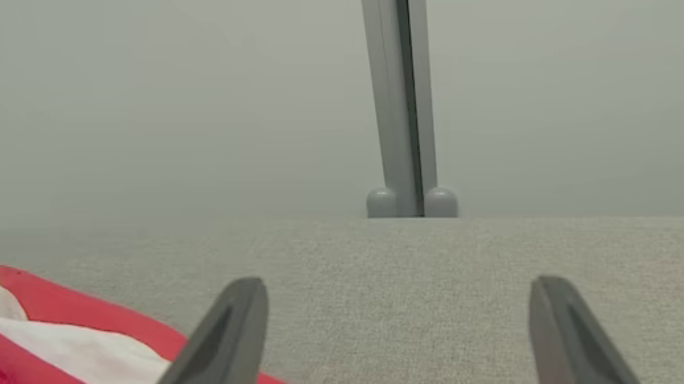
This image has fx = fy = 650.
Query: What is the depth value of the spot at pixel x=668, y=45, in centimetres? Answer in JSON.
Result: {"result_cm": 64.6}
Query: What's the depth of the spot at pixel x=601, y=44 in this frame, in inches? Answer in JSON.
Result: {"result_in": 26.1}
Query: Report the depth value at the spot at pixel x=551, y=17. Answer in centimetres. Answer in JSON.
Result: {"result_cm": 66.4}
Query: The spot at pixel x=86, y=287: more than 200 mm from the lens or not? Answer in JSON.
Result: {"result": true}
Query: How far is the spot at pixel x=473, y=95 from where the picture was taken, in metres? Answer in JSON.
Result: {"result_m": 0.722}
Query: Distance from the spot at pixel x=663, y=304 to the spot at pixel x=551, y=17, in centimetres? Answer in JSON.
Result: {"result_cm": 41.5}
